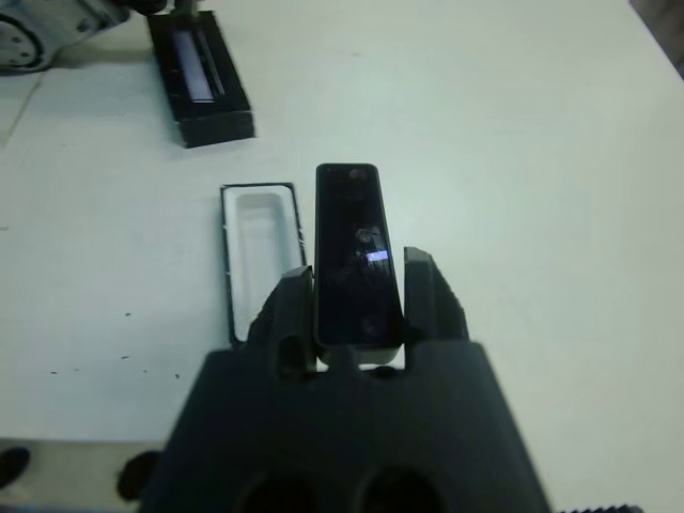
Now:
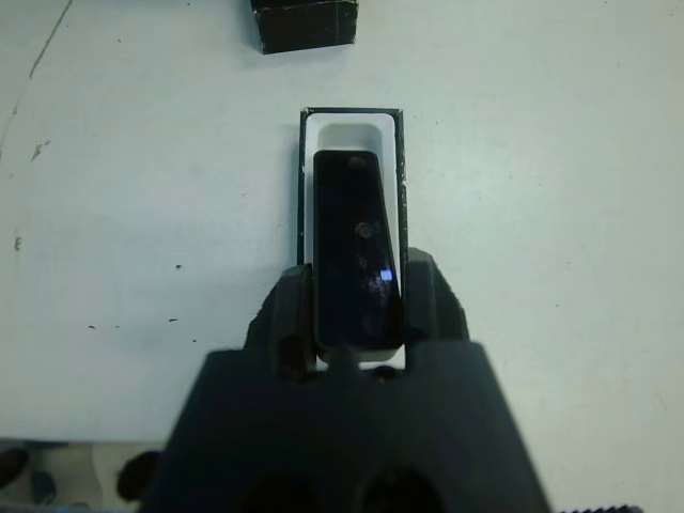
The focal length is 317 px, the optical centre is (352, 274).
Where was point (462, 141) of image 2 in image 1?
hidden
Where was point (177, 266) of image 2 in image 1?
[127, 314]
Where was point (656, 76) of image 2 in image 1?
[471, 139]
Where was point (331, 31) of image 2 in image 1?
[236, 130]
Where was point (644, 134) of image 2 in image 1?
[467, 179]
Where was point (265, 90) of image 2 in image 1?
[189, 174]
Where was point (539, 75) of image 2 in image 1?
[390, 148]
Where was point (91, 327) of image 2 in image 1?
[53, 373]
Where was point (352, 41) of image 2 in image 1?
[253, 135]
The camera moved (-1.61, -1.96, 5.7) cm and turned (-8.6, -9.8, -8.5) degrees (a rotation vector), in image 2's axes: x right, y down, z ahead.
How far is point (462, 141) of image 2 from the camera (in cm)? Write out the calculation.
Match in image 1: hidden, so can't triangulate
Estimated depth ≈ 18.0 cm
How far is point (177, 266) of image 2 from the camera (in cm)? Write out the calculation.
Match in image 1: (127, 314)
Lens distortion: small
Without the rotation = (127, 314) rotated by (8.6, 9.8, 8.5) degrees = (201, 238)
Parallax in y = 238 − 266 = -28 px
Pixels from centre = 238 − 274 = -36 px
Depth = (focal length × move down − pixels from centre × move ahead) ÷ parallax = (317 × (-1.96) − (-36) × 5.7) ÷ (-28) = (-621.32 − (-205.2)) ÷ (-28) = -416.12 ÷ (-28) = 14.9 cm
